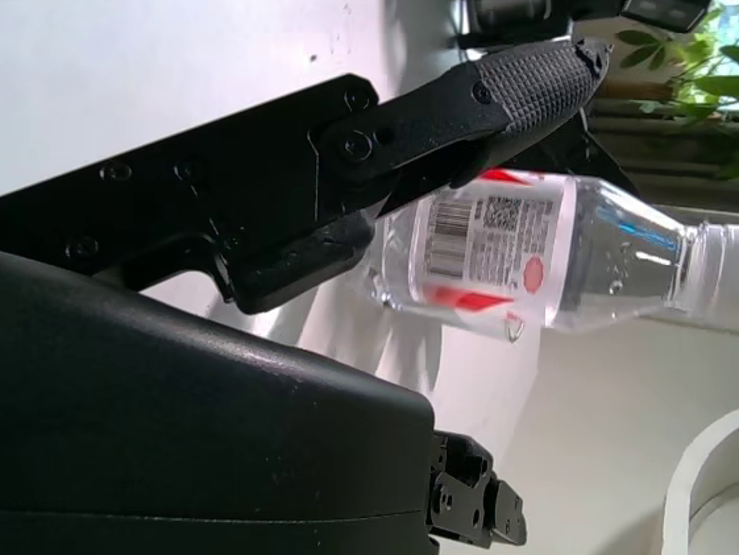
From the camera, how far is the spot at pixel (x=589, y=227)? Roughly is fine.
15 centimeters.
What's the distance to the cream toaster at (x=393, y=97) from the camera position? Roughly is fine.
Can't see any cream toaster.
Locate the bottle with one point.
(x=559, y=253)
